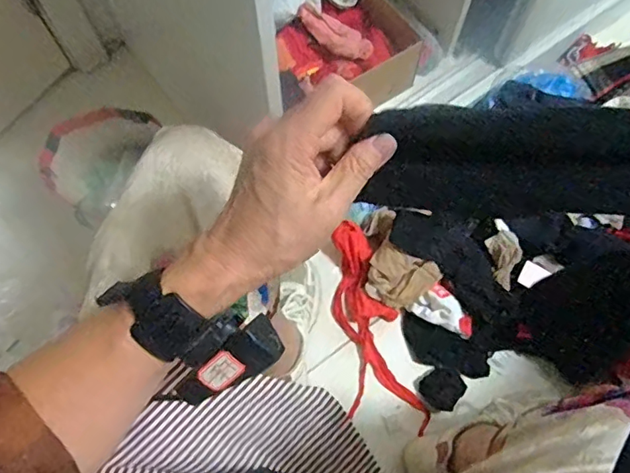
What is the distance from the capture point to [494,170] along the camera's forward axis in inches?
11.39

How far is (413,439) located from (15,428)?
0.687 meters

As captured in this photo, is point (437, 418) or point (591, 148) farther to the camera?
point (437, 418)

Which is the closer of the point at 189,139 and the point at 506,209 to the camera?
the point at 506,209

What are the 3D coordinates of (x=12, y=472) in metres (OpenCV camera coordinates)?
(-0.162, 0.126, 0.276)

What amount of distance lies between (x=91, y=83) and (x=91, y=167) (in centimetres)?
43.9

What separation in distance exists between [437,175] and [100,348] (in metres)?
0.213

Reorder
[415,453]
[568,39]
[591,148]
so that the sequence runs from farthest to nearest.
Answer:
[568,39]
[415,453]
[591,148]

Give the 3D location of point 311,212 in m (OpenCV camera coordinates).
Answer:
(-0.002, -0.013, 0.295)

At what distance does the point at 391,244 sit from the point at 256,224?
23.94 inches

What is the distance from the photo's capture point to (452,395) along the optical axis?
0.865 m

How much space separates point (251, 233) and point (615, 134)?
0.624ft

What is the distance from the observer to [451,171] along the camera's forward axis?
29.6cm

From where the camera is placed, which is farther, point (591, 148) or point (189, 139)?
point (189, 139)

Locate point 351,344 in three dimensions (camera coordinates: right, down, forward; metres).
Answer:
(0.061, 0.183, 0.889)

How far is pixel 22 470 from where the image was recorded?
278mm

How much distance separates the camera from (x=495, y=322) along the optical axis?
0.880 meters

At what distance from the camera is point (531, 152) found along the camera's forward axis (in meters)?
0.280

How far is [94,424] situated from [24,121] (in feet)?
3.032

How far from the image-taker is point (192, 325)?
308mm

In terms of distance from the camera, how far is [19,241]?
3.123ft

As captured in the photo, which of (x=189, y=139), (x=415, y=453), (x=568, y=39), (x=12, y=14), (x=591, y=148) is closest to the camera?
(x=591, y=148)

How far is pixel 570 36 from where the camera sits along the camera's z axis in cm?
110.0
